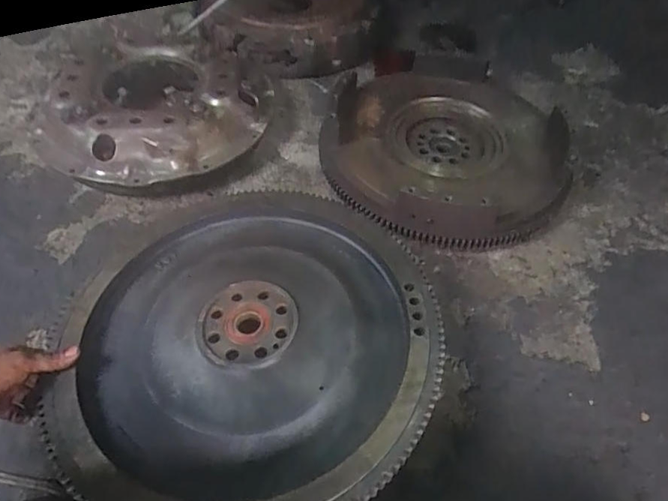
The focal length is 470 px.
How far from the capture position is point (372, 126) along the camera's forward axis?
912 mm

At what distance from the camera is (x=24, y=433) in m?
0.60

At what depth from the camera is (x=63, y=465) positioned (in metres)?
0.49

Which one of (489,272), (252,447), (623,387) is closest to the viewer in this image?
(252,447)

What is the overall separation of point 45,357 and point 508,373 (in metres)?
0.59

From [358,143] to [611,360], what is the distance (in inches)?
21.26

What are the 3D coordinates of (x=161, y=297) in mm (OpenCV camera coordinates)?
(-231, 63, 636)

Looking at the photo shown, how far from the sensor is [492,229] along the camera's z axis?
2.461ft

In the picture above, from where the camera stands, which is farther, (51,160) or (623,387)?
(51,160)

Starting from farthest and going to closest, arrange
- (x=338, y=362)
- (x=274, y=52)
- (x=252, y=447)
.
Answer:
(x=274, y=52), (x=338, y=362), (x=252, y=447)

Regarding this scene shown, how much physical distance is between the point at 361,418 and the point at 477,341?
0.824ft

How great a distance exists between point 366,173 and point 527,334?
0.41 meters

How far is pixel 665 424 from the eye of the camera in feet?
2.06

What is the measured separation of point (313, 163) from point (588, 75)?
79.3cm

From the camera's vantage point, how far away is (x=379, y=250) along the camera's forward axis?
669mm

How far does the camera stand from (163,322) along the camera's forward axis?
60.6 cm

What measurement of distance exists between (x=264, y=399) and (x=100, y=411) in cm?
19.8

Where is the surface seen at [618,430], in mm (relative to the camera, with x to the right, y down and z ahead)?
(386, 243, 625)

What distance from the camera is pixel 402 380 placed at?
546mm

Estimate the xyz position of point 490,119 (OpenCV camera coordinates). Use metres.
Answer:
(0.330, -0.276, 0.973)

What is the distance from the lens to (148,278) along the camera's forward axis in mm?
672

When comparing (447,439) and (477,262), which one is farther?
(477,262)
